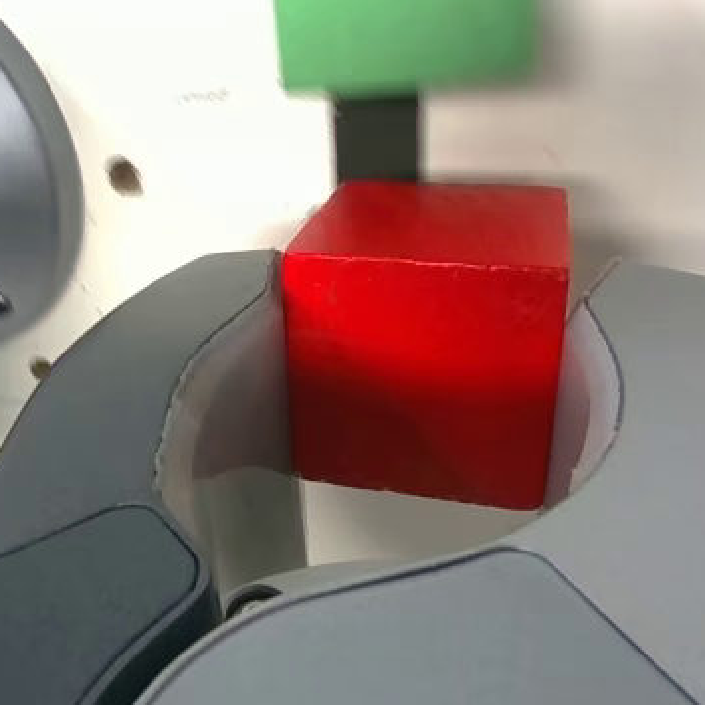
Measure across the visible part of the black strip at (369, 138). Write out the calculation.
Real size ≈ 1.9 cm
Edges: (333, 140), (420, 136)
Size in the image = √((420 − 333)² + (140 − 136)²) = 87 px
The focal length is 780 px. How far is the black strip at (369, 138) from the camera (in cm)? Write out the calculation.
Distance = focal length × real size ÷ size in the image = 780 × 1.9 ÷ 87 = 17.0 cm
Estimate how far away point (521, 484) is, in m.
0.113
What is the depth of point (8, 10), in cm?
17.6
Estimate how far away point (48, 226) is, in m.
0.188
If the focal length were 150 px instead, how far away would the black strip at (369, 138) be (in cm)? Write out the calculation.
Distance = focal length × real size ÷ size in the image = 150 × 1.9 ÷ 87 = 3.3 cm
